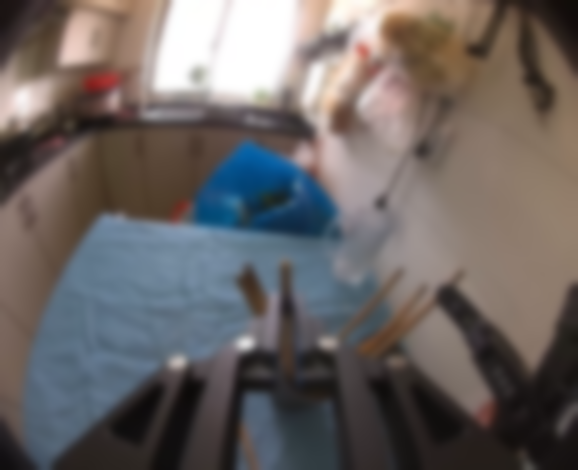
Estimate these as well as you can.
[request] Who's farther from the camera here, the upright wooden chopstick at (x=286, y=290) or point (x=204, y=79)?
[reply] Point (x=204, y=79)
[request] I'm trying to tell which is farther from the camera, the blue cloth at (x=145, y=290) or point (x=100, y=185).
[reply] Point (x=100, y=185)
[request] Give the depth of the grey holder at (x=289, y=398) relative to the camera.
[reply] 20.9 cm
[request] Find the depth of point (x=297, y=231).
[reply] 61.5 cm
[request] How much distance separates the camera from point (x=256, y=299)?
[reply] 17.3 cm
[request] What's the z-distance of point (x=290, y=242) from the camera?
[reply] 53.3 cm
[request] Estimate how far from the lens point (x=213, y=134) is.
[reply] 116.9 cm
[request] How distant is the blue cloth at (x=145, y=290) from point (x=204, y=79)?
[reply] 156.3 cm
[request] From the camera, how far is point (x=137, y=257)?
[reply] 37.7 cm
